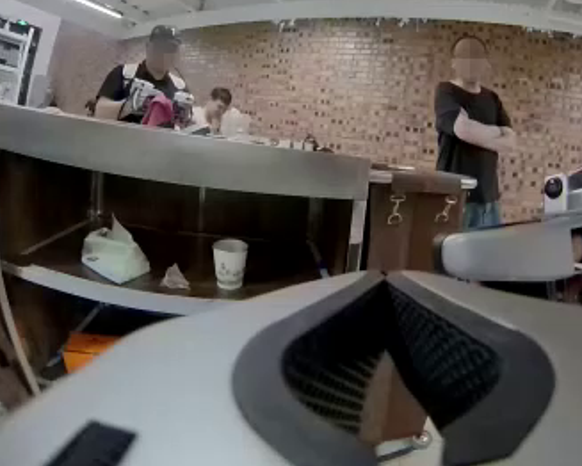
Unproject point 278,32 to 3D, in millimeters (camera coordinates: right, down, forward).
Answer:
(-232, -1950, 2233)

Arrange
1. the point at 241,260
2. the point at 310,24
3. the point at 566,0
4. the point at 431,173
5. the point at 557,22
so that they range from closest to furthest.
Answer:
the point at 431,173 → the point at 241,260 → the point at 566,0 → the point at 557,22 → the point at 310,24

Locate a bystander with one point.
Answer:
(472, 127)

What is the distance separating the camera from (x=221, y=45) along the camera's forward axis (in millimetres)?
2556

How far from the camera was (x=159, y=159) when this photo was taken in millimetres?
415

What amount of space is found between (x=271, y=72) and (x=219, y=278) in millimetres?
2408

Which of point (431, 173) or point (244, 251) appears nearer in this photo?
point (431, 173)

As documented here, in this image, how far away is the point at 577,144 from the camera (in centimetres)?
128.0

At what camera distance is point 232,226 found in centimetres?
86.4

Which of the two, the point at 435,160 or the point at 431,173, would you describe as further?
the point at 435,160

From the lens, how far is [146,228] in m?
0.839

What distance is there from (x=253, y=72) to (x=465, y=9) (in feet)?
7.026

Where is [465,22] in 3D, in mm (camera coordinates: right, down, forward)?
(1399, -1697, 1431)

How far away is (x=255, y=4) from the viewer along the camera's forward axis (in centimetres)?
224.6

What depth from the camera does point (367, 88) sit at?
200.0cm

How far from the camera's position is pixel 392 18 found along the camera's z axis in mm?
1715

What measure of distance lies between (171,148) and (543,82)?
98.62 inches
